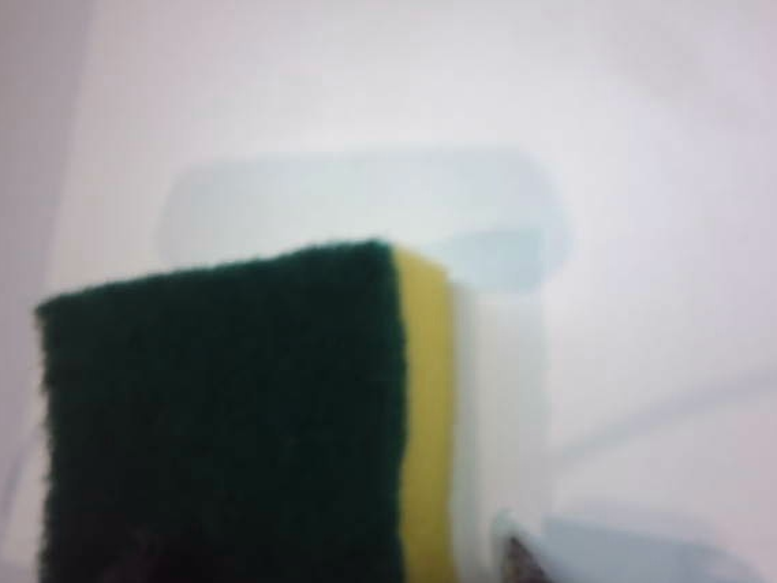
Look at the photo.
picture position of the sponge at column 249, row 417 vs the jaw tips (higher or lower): higher
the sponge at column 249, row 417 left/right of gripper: left
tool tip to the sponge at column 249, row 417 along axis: 0.3 inches
